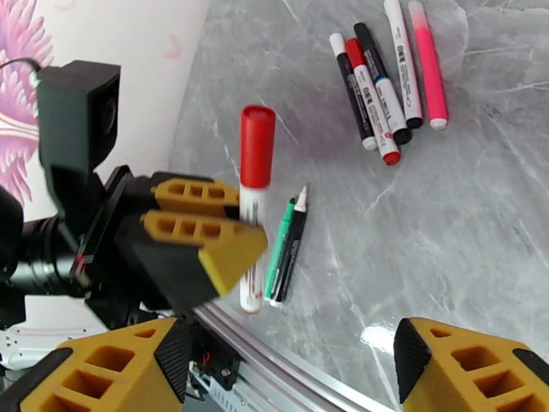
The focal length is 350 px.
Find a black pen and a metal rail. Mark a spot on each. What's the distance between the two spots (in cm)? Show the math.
Black pen: pixel (285, 251), depth ≈ 36.8 cm
Metal rail: pixel (296, 368), depth ≈ 33.8 cm
Offset in the image plane ≈ 13.5 cm
Depth offset = 36.8 - 33.8 = 3.0 cm
Straight-line distance = √(offset in the image plane² + depth offset²) = √(13.5² + 3.0²) = 13.8 cm
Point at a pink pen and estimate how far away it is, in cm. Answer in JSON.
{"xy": [430, 67], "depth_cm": 27.7}
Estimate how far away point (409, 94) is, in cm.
28.6
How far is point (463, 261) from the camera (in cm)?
23.8
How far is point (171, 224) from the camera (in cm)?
17.0
